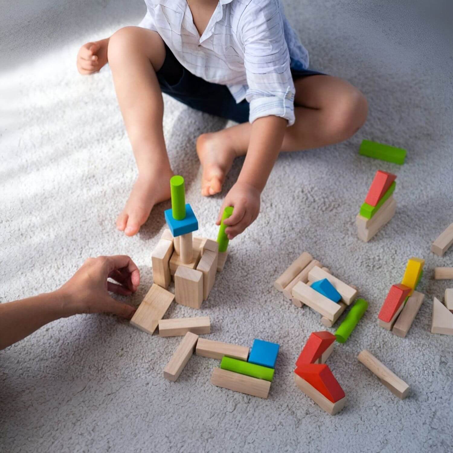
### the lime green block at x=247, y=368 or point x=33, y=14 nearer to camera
The lime green block at x=247, y=368.

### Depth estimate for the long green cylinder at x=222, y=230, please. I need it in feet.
~4.1 ft.

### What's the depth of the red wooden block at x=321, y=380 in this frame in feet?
~3.6 ft.

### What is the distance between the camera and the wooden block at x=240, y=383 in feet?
~3.8 ft.

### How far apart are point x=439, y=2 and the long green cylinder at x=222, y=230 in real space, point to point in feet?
~1.7 ft.

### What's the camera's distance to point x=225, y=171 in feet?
~4.6 ft.

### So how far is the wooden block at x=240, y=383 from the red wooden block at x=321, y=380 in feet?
~0.4 ft.

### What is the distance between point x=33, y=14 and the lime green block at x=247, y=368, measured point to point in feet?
~2.4 ft.

